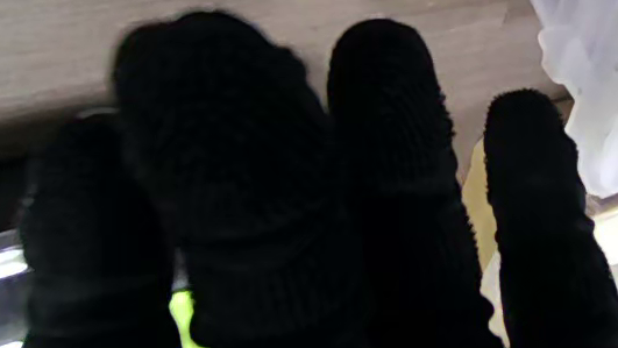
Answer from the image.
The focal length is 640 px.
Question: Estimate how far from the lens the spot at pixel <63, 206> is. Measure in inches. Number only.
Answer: 3.1

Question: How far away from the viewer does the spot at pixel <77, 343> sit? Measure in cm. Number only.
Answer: 8.8

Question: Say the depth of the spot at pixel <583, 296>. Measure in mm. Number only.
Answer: 91

